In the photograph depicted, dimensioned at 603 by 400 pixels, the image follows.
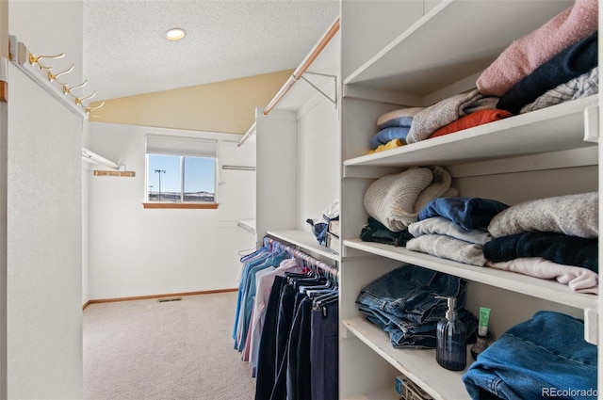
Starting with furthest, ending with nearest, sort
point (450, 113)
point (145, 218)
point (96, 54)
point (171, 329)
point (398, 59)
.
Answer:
point (145, 218)
point (171, 329)
point (96, 54)
point (398, 59)
point (450, 113)

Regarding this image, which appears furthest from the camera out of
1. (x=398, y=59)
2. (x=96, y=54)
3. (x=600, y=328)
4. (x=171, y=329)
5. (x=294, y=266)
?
(x=171, y=329)

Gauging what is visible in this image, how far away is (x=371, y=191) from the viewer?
1200 mm

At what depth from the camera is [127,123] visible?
12.6 ft

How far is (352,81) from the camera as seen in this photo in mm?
1147

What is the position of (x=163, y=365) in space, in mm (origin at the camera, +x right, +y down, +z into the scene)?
(-1061, 1275, 2395)

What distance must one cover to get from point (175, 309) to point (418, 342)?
10.6ft

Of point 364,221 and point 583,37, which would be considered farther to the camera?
point 364,221

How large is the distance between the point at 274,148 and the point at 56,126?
74.1 inches

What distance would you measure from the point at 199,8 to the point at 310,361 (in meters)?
2.38

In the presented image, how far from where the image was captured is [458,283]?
1106 millimetres

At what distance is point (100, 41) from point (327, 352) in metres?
2.67

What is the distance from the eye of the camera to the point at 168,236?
4000 millimetres

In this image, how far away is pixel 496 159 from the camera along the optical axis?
1012 millimetres

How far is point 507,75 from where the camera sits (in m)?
0.71

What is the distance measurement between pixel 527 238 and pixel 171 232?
400 cm

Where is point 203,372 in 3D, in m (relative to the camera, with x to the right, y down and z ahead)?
(-0.73, 1.28, 2.31)

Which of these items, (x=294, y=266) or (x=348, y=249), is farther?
(x=294, y=266)

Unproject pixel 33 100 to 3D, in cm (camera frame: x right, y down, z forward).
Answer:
(-73, -27, 85)

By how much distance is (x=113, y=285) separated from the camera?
3795mm

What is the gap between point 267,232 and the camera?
2742 millimetres

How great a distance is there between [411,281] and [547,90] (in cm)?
78

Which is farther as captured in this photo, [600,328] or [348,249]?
[348,249]
